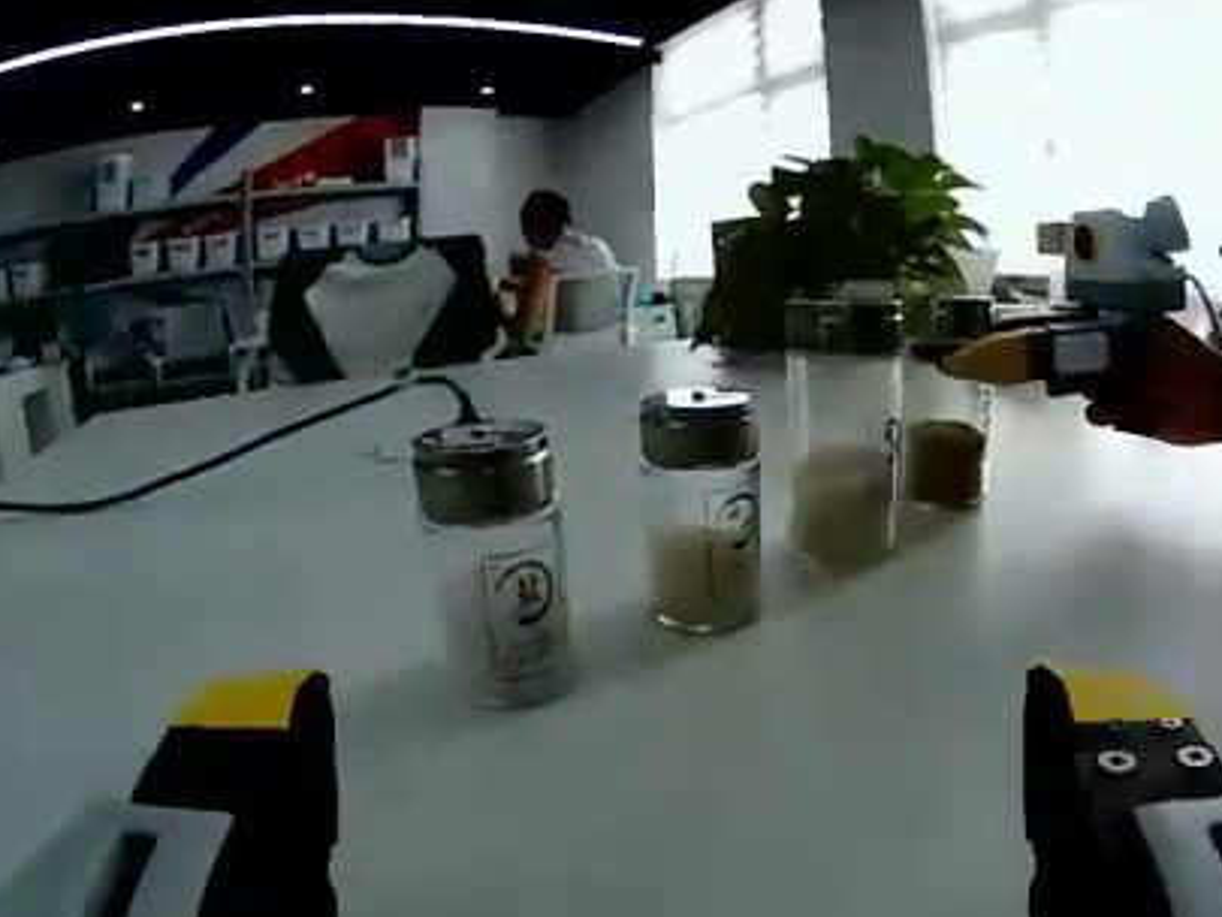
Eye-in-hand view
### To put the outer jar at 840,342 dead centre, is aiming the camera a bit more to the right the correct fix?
yes

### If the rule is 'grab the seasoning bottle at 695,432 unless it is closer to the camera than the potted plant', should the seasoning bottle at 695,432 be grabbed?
no

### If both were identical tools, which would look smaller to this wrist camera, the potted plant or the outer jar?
the potted plant

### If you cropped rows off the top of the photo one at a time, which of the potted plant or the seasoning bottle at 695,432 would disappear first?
the potted plant

